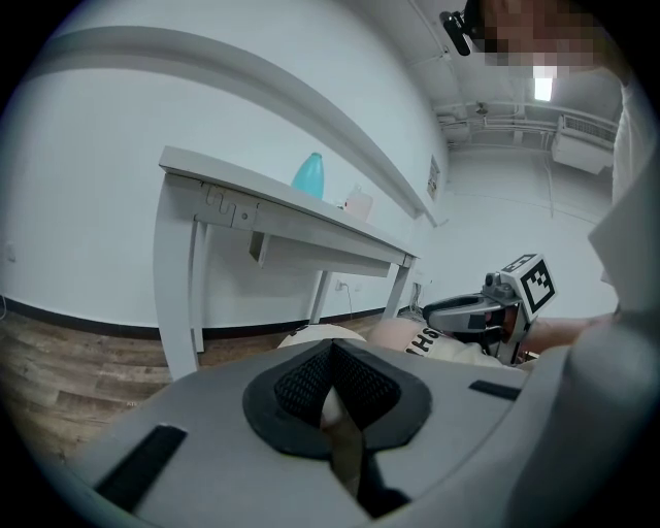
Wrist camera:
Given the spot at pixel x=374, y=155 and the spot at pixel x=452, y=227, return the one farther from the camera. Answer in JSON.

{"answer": "spot at pixel x=452, y=227"}

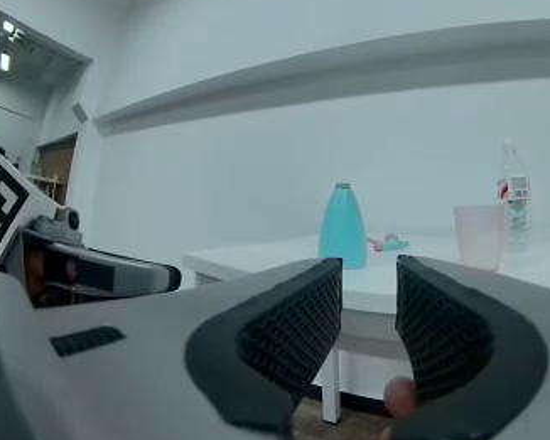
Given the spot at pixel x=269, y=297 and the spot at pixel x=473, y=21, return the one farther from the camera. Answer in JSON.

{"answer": "spot at pixel x=473, y=21"}

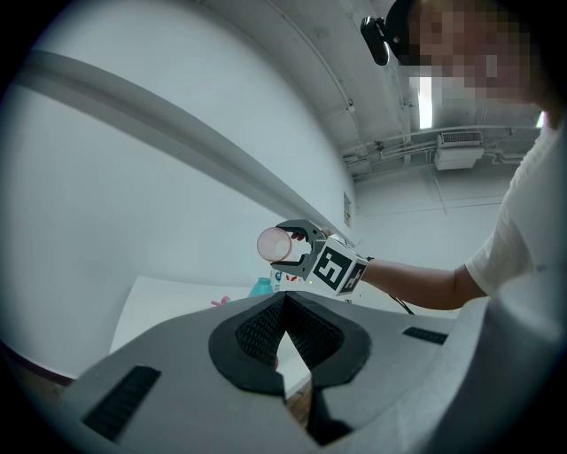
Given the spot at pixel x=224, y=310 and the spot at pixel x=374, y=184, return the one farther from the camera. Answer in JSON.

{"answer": "spot at pixel x=374, y=184"}

